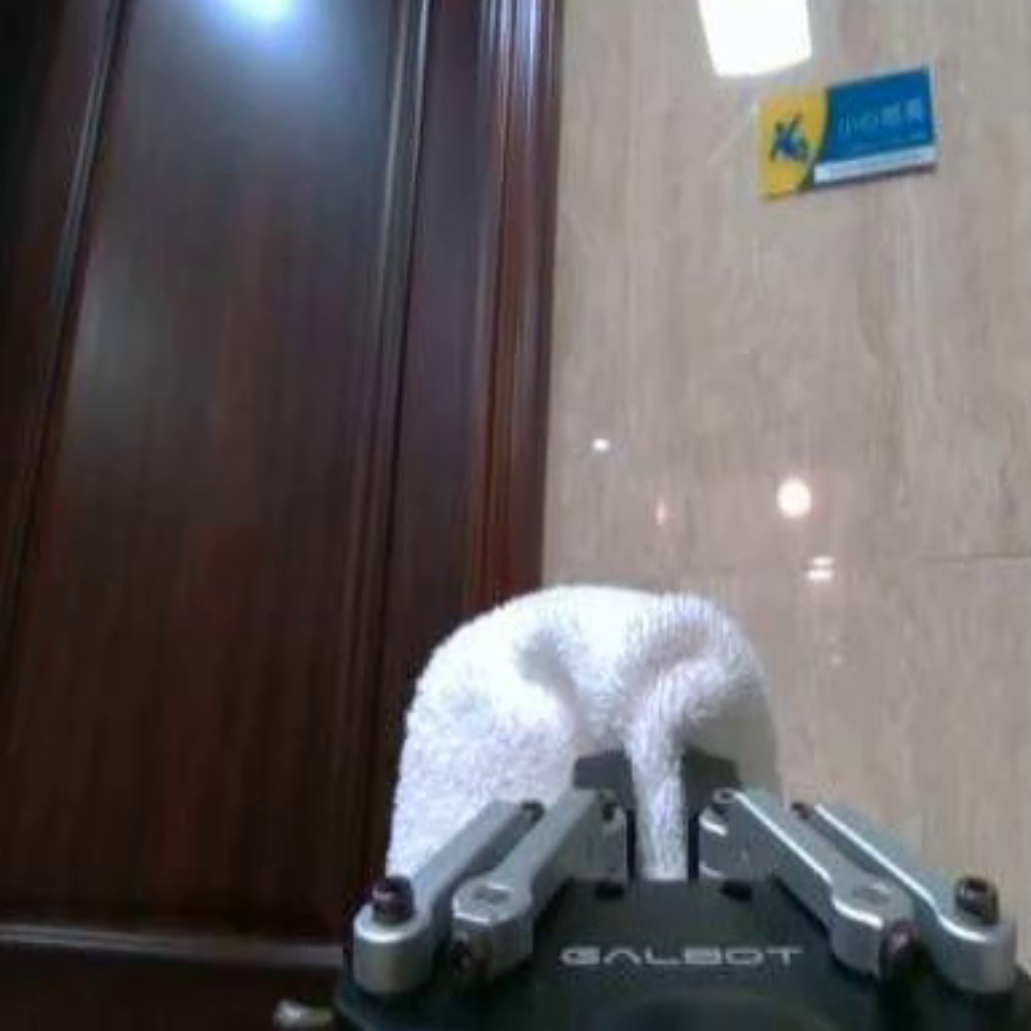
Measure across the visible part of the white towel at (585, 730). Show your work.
Physical size ≈ 9.7 cm
Opposite edges: (408, 727), (772, 735)
Size in the image = √((772 − 408)² + (735 − 727)²) = 364 px
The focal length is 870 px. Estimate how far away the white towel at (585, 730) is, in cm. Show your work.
Depth = focal length × physical size ÷ size in the image = 870 × 9.7 ÷ 364 = 23.2 cm
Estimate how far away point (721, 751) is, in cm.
20.7
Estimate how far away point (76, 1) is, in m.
1.054
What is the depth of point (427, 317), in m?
0.810
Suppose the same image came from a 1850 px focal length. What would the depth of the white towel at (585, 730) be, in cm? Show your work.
Depth = focal length × physical size ÷ size in the image = 1850 × 9.7 ÷ 364 = 49.3 cm
